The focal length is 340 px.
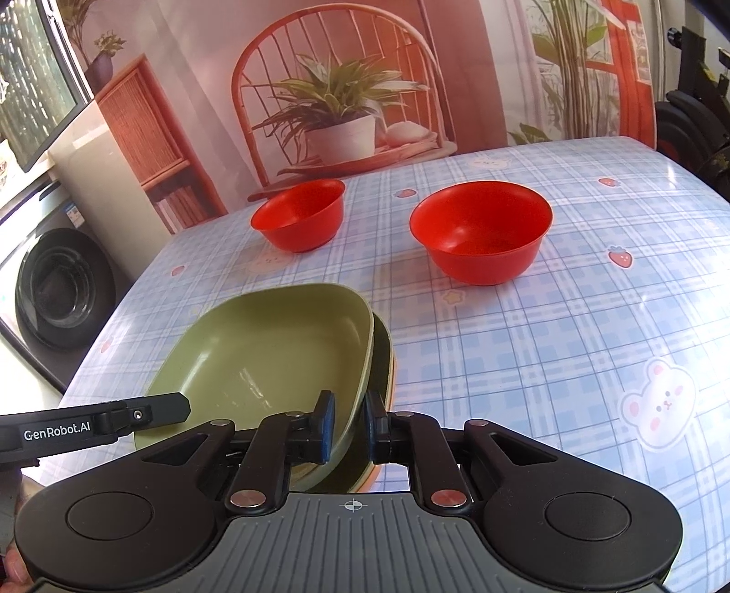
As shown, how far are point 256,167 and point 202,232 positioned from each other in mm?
218

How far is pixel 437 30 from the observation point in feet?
1.451

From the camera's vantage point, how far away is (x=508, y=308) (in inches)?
9.46

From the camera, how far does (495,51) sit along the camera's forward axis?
0.454 meters

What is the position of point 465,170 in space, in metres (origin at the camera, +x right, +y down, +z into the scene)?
(0.161, -0.206, 0.427)

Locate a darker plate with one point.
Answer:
(382,361)

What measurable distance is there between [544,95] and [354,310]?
673 millimetres

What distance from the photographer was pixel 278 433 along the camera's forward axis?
8.2 centimetres

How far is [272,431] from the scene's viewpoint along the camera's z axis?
0.083 meters

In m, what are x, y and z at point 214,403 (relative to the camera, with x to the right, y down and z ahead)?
(-0.080, 0.051, 0.186)

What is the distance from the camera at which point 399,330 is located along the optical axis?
0.261 m

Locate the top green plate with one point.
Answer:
(274, 351)

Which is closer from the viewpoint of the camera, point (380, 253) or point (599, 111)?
point (380, 253)

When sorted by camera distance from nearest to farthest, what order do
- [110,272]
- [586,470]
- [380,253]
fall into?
[586,470], [380,253], [110,272]

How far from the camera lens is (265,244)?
0.442m

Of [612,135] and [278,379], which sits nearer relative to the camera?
[278,379]

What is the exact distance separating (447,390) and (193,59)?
74.6 centimetres

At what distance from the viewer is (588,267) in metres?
0.237

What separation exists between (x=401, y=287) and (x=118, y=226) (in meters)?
1.431
